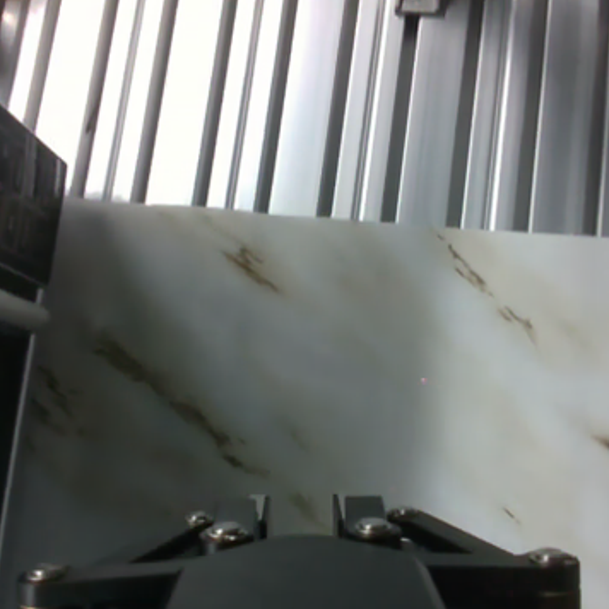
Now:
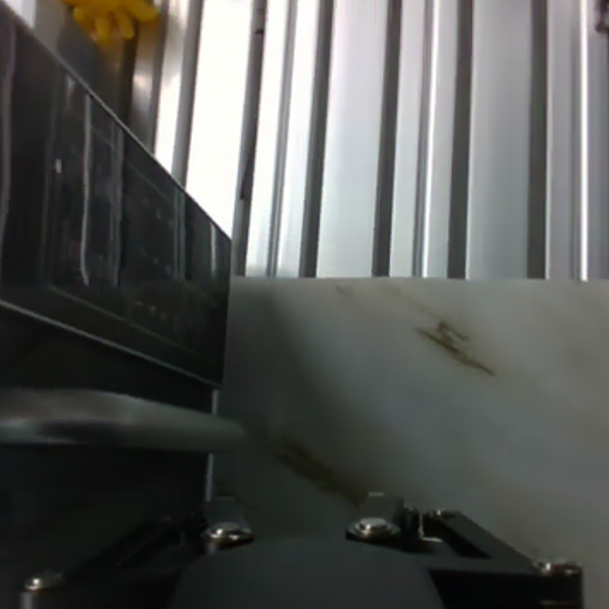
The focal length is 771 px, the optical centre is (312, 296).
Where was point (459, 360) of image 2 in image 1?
[254, 279]
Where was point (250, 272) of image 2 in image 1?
[88, 196]
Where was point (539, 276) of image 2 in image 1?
[326, 215]
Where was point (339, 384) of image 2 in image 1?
[154, 293]
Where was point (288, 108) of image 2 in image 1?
[134, 55]
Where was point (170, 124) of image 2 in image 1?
[30, 58]
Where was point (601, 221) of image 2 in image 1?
[380, 174]
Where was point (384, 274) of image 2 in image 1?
[201, 205]
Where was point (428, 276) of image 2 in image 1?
[238, 208]
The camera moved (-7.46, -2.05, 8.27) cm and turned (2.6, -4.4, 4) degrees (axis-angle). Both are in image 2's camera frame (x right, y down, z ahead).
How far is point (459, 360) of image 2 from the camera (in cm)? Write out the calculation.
In image 1: (254, 279)
Lens distortion: small
Without the rotation = (254, 279) rotated by (-2.6, 4.4, -4) degrees = (313, 316)
Disparity in x = 313 - 459 = -146 px
Pixels from centre = 313 - 312 = 1 px
Depth = (focal length * move right - pixels from centre * move ahead) / disparity = (771 * (-7.46) - 1 * 8.27) / (-146) = (-5751.66 - 8.27) / (-146) = -5759.93 / (-146) = 39.5 cm
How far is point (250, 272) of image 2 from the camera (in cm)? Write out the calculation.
In image 1: (88, 196)
Lens distortion: small
Without the rotation = (88, 196) rotated by (-2.6, 4.4, -4) degrees = (147, 246)
Disparity in x = 147 - 250 = -103 px
Pixels from centre = 147 - 312 = -165 px
Depth = (focal length * move right - pixels from centre * move ahead) / disparity = (771 * (-7.46) - (-165) * 8.27) / (-103) = (-5751.66 - (-1364.55)) / (-103) = -4387.11 / (-103) = 42.6 cm
